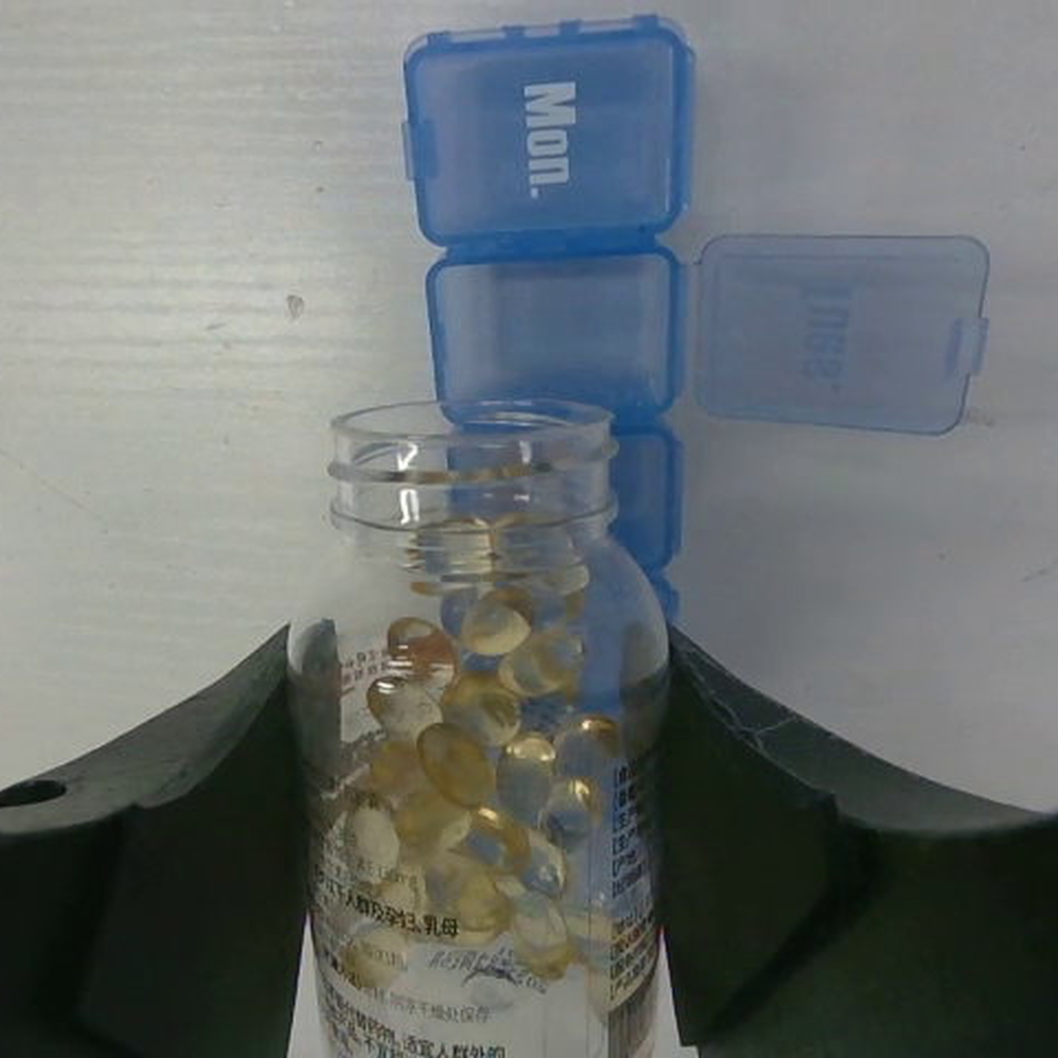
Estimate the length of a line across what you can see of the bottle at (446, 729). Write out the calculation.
True span ~ 4.5 cm
Opposite edges: (296, 729), (657, 729)
Apparent span = 657 - 296 = 361 px
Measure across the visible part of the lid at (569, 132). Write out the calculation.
True span ~ 3.9 cm
Opposite edges: (406, 144), (688, 125)
Apparent span = sqrt((688 - 406)**2 + (144 - 125)**2) = 283 px
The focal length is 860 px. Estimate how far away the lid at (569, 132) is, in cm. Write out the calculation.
Distance = focal length * true span / apparent span = 860 * 3.9 / 283 = 11.9 cm
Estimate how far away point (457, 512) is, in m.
0.098
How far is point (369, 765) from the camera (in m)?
0.100
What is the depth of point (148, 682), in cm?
19.4
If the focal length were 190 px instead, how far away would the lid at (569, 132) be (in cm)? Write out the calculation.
Distance = focal length * true span / apparent span = 190 * 3.9 / 283 = 2.6 cm
